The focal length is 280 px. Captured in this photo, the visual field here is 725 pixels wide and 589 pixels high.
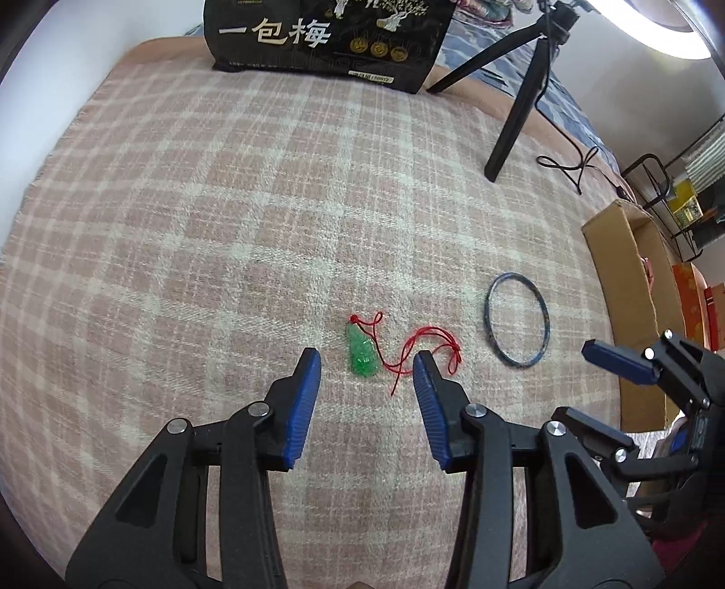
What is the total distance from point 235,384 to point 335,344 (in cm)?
5.8

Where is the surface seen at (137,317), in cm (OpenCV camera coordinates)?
(-13.0, 1.8, 12.0)

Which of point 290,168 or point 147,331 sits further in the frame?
point 290,168

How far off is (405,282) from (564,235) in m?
0.20

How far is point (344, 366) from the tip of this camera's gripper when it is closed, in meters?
0.02

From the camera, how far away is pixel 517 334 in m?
0.18

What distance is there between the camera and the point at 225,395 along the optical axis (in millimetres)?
122

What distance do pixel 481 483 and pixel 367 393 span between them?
97 millimetres

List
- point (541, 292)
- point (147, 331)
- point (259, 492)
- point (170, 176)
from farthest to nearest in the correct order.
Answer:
point (541, 292), point (170, 176), point (147, 331), point (259, 492)

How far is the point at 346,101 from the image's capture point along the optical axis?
21.4 cm

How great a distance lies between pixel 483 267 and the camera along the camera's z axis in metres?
0.19

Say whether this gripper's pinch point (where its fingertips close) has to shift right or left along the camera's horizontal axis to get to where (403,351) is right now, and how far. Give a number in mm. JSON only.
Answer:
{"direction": "right", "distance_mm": 22}

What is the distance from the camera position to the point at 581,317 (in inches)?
7.85

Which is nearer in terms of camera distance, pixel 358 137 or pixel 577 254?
pixel 358 137

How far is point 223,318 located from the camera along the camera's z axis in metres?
0.14

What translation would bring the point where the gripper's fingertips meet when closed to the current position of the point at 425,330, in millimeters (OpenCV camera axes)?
(36, -9, 30)

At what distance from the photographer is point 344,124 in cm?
20.3

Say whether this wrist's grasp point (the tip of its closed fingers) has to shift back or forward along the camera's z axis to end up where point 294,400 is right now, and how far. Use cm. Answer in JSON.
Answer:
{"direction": "back", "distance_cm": 4.8}

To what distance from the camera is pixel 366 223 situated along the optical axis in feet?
0.57

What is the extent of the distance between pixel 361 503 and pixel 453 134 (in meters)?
0.30

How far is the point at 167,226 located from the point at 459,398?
7.11 inches

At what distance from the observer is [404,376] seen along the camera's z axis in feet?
0.49

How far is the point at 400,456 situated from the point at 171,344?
0.14 metres

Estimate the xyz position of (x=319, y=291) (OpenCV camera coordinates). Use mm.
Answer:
(-25, 3, 153)

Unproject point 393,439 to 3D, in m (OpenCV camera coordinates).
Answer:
(0.016, 0.084, 0.136)

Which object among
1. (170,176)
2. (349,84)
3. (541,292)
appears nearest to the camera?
(170,176)

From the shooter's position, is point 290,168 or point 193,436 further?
point 290,168
